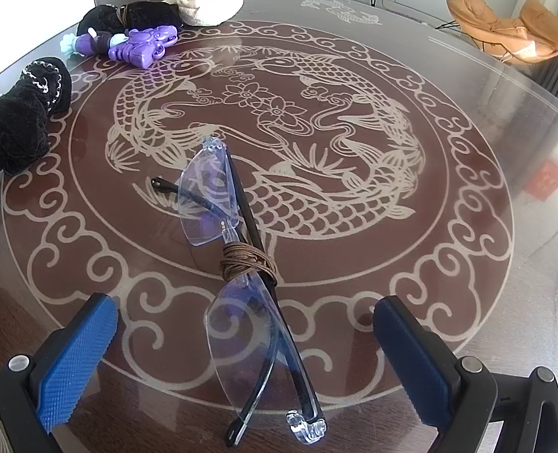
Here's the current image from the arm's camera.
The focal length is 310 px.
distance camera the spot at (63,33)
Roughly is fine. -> approx. 263 mm
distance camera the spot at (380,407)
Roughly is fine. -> approx. 99 mm
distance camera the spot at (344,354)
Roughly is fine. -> approx. 110 mm
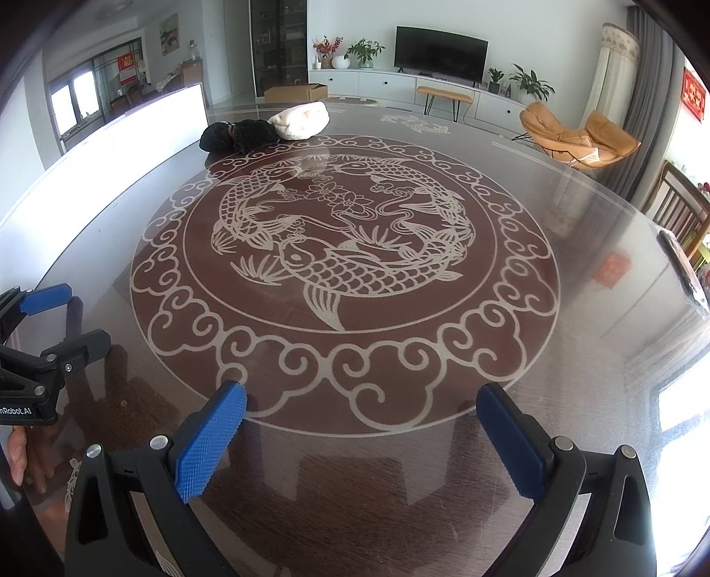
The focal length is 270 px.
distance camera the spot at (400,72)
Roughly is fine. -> approx. 1929 mm
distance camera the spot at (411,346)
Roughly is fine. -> approx. 130 mm
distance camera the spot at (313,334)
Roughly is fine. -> approx. 132 mm
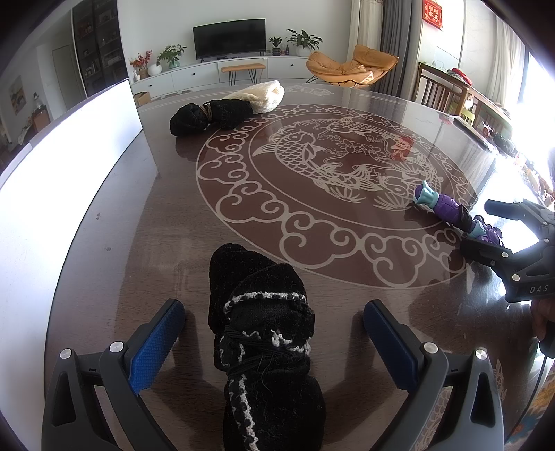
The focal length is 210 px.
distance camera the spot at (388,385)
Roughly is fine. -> approx. 85 mm
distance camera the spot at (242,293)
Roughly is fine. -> approx. 79 mm
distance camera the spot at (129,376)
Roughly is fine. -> approx. 50 mm
